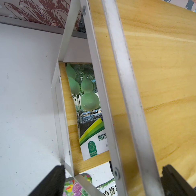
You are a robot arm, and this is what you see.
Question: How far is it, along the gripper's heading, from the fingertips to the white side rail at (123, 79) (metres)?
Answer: Approximately 0.017 metres

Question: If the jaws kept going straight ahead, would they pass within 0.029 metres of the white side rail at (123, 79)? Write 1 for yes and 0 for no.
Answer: 0

